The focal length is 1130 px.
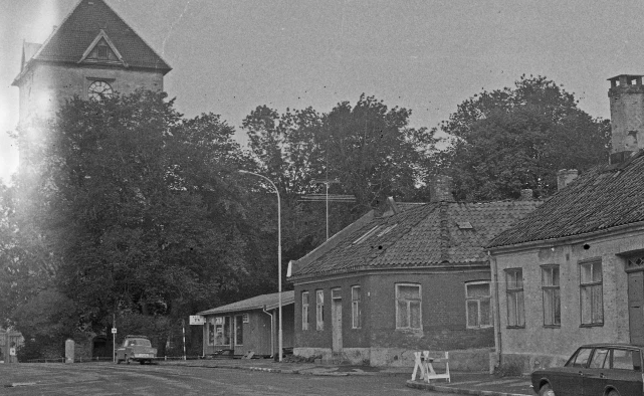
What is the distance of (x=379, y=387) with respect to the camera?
107 ft

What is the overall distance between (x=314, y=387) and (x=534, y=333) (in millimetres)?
7917

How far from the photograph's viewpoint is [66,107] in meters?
74.0

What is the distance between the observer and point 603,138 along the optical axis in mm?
78164

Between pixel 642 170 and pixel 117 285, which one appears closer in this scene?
pixel 642 170

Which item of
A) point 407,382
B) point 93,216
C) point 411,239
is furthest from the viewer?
point 93,216

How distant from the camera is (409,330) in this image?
155ft

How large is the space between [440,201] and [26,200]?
1314 inches

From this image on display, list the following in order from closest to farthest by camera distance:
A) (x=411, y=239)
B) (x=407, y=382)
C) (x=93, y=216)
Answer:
1. (x=407, y=382)
2. (x=411, y=239)
3. (x=93, y=216)

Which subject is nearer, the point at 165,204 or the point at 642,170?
the point at 642,170

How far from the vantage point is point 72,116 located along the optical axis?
241 ft

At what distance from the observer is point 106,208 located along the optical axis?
71.2 m

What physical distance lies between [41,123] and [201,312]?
1694 centimetres

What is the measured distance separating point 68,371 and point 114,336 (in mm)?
25325

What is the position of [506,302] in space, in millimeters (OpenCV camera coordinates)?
(6260, 3522, 37972)

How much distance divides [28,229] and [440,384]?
153 feet

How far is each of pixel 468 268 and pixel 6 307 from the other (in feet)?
131

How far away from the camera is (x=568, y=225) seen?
34227 mm

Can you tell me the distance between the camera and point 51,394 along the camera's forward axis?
101 ft

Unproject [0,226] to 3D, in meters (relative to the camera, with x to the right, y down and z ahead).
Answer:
(-21.72, 1.94, 76.79)

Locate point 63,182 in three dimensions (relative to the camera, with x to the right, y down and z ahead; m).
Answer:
(-16.54, -1.00, 72.71)

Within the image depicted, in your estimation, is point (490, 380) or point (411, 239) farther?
point (411, 239)

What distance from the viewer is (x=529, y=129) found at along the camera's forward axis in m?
75.8
